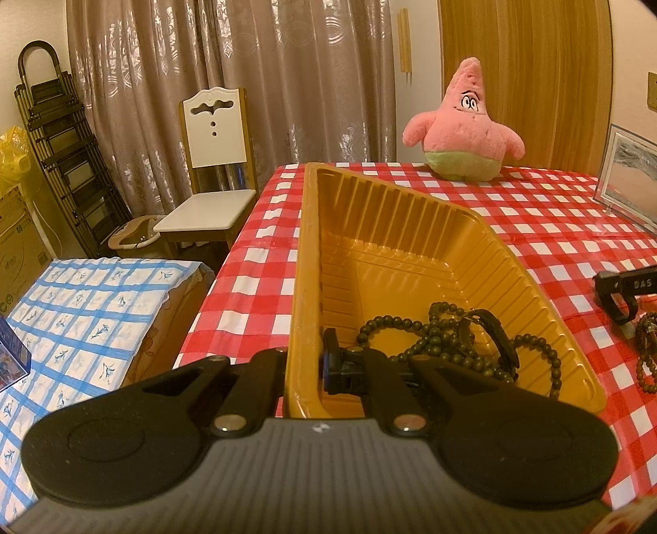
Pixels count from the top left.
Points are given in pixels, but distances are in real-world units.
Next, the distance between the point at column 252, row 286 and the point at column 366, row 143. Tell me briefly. Just about 1.252 m.
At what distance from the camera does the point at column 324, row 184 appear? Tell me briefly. Around 0.300 m.
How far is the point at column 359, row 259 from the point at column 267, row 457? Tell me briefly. Somewhere around 0.260 m.
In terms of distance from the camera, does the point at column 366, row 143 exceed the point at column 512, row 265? Yep
